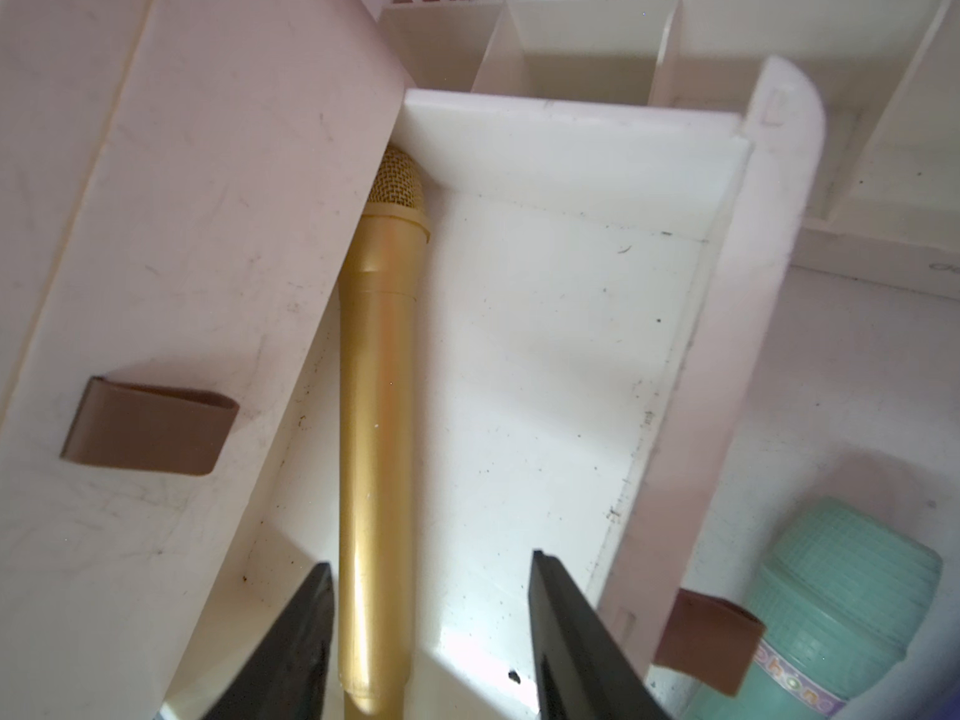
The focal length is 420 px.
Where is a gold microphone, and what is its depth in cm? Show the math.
Pixel: (381, 271)
Edges: (340, 431), (411, 434)
Apparent size = sqrt((411 - 340)**2 + (434 - 431)**2) = 71 px
Physical size ~ 3.1 cm
Depth = focal length * physical size / apparent size = 420 * 3.1 / 71 = 18.3 cm
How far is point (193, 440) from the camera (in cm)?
11.8
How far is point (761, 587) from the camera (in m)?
0.18
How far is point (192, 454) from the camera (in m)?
0.12
